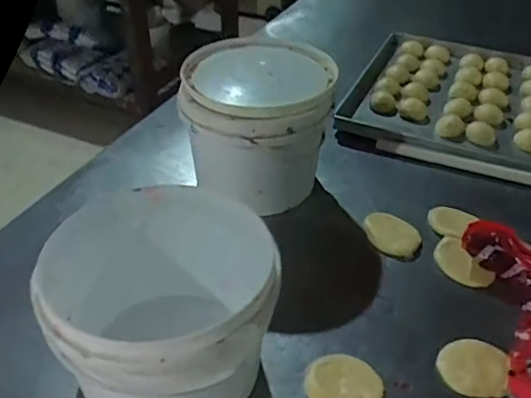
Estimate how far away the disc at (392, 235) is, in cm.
75.2
